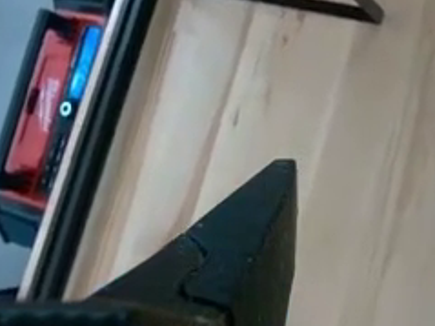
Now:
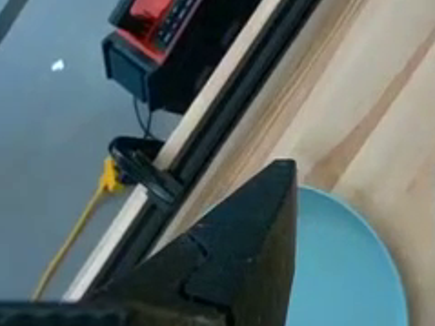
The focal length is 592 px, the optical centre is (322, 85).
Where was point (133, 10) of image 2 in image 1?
[8, 167]
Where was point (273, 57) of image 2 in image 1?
[94, 171]
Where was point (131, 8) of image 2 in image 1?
[6, 166]
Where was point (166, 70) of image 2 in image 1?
hidden
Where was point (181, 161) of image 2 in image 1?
[34, 296]
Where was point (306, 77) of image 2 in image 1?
[127, 179]
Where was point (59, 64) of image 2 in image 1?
out of view
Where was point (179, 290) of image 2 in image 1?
on the gripper
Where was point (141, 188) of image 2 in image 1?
out of view
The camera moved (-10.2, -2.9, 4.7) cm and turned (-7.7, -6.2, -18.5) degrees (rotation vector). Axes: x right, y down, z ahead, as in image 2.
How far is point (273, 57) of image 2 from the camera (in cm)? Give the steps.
In image 1: (94, 171)
Lens distortion: small
Without the rotation = (94, 171) rotated by (7.7, 6.2, 18.5) degrees = (162, 27)
Disparity in x = 162 − 273 = -111 px
Pixels from centre = 162 − 322 = -160 px
Depth = (focal length × move right − pixels from centre × move ahead) / disparity = (592 × (-10.2) − (-160) × 4.7) / (-111) = (-6038.4 − (-752)) / (-111) = -5286.4 / (-111) = 47.6 cm
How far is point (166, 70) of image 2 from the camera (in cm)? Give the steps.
In image 1: hidden, so can't triangulate
Estimated depth ≈ 108.5 cm
